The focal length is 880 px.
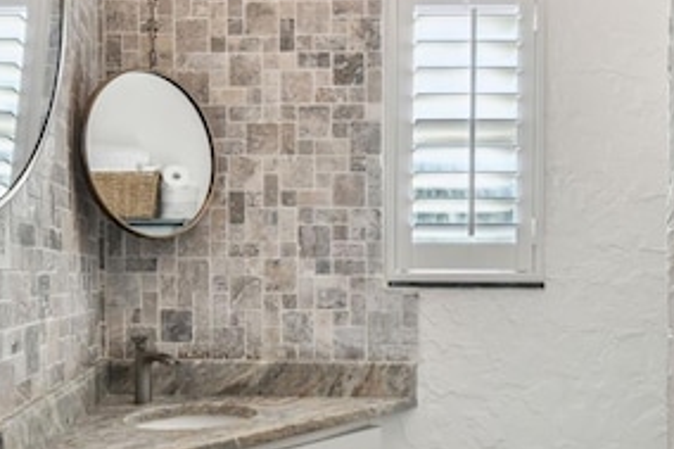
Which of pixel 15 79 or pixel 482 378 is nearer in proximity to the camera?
pixel 15 79

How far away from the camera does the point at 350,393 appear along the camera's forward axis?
257cm

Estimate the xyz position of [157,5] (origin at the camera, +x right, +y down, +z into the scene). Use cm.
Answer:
(-53, -64, 259)

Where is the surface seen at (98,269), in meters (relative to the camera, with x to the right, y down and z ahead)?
(-0.68, 0.13, 2.47)

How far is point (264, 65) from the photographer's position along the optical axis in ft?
8.62

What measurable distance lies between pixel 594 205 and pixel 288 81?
3.19 ft

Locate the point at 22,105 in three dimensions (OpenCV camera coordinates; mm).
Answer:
(-530, -200, 1454)

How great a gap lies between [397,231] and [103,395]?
3.22 ft

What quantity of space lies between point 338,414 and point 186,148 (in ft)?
2.81

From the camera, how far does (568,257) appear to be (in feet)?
8.86

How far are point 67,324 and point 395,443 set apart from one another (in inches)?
42.0

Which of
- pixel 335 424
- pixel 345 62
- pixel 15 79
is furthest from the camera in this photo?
pixel 345 62

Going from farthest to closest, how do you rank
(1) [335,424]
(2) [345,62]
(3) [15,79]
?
1. (2) [345,62]
2. (1) [335,424]
3. (3) [15,79]

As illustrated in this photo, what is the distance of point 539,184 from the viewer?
268cm

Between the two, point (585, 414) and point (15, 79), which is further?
point (585, 414)

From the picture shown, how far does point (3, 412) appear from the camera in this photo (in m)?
1.48

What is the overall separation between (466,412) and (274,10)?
4.30 feet

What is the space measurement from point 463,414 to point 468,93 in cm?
94

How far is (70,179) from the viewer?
2.14 m

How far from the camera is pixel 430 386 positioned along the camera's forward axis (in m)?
2.64

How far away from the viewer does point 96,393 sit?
236cm

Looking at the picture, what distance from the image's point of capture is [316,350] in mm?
2605
